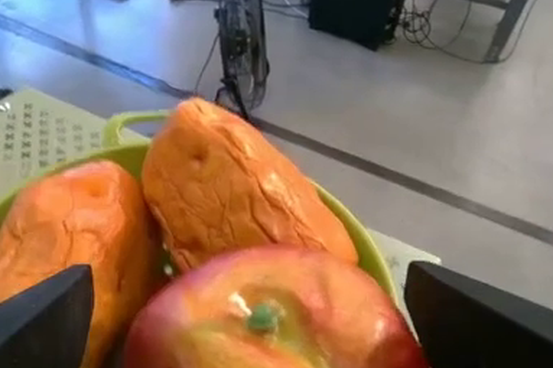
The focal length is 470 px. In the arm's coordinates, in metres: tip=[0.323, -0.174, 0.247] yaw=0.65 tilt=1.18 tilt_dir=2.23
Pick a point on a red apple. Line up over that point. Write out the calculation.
Red apple: at (277, 358)
Where the gripper would land: (260, 278)
Error right in the picture ≈ 0.001 m
Error up in the picture ≈ -0.026 m
Picture right, in the arm's axes = (cos(yaw), sin(yaw)) = (cos(0.65), sin(0.65)) = (0.796, 0.605)
Picture up, in the arm's axes = (-sin(yaw), cos(yaw)) = (-0.605, 0.796)
Move = error right * picture right + error up * picture up = 0.001 * (0.796, 0.605) + (-0.026) * (-0.605, 0.796) = (0.017, -0.020) m
Goal = tip + move = (0.323, -0.174) + (0.017, -0.020) = (0.340, -0.194) m
Length of the move = sqrt(0.017^2 + (-0.020)^2) = 0.026 m
Lined up before the move (within 0.02 m)? 0.026 >= 0.02, so no
